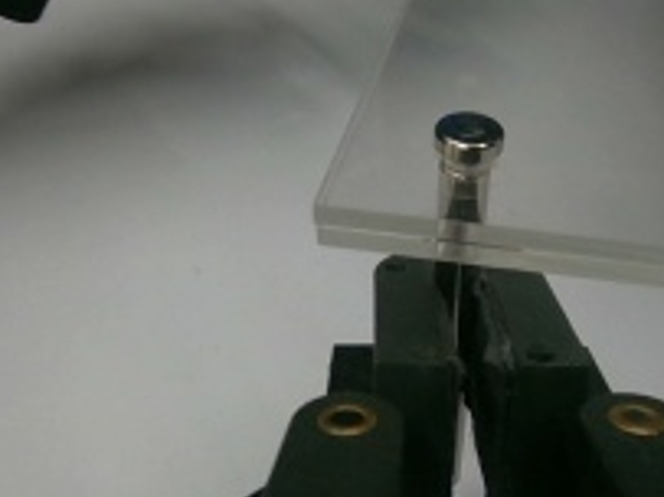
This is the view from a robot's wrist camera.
A string stretched from the point at (224, 31) to the point at (96, 394) would measure 146 mm.
A string stretched from the point at (63, 276) to the point at (1, 67) would measure 112 mm.
A string stretched from the point at (567, 292) to the point at (260, 204) would measure 85 mm.
Depth-wise, of the point at (1, 67) and the point at (260, 204), the nearer is the point at (260, 204).
